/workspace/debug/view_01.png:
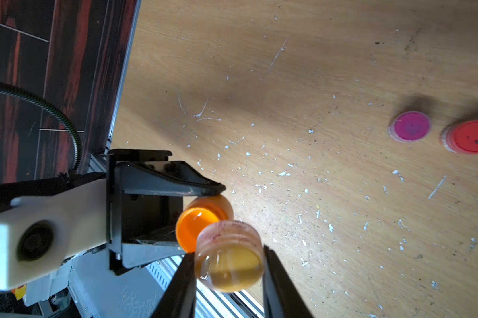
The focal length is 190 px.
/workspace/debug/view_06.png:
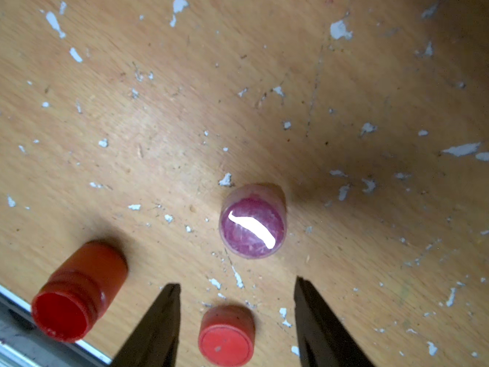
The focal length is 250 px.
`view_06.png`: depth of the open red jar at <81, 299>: 11.8 centimeters
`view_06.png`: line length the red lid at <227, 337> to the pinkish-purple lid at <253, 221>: 7.6 centimeters
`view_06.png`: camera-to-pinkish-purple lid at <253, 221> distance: 11.3 centimeters
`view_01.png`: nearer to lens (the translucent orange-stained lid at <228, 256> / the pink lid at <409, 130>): the translucent orange-stained lid
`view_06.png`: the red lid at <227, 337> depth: 14.1 centimeters
